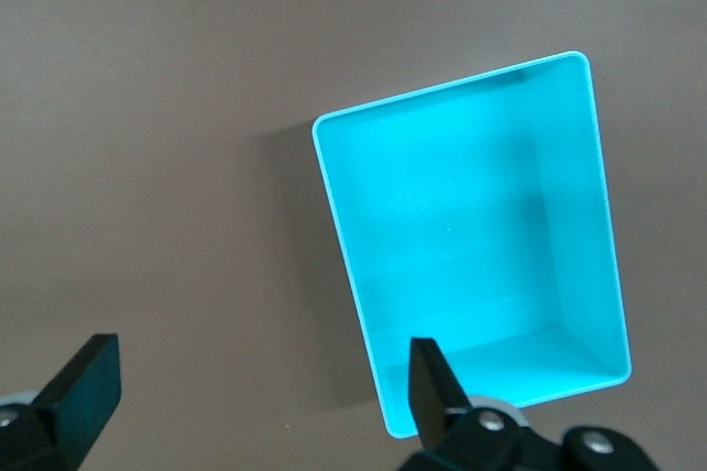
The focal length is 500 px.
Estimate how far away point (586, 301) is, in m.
0.50
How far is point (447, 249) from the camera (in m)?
0.54
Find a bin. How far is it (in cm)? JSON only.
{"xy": [471, 243], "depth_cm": 54.1}
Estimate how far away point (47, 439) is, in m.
0.10
